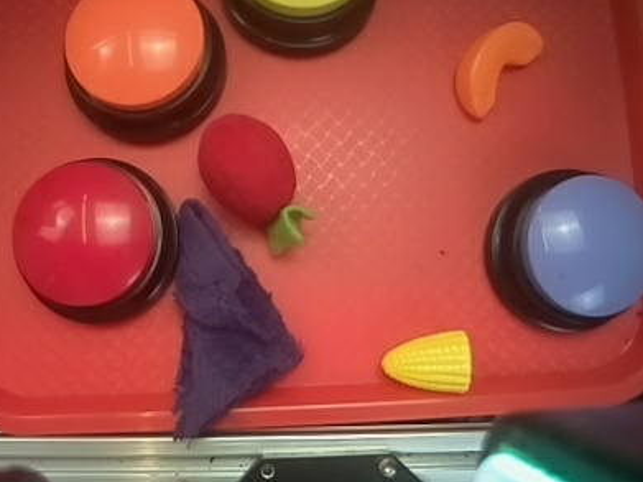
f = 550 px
(1) The surface at <158, 5>: more than 50 centimetres from the lens or not?
Solution: nope
(2) What is the depth value of the orange button @ <135, 41>? A rough figure will do. Don't use digits.
Solution: twenty-seven centimetres
(3) What distance separates the surface at <28, 56> from the camera? A rough figure will do. Don't use digits.
Solution: thirty centimetres
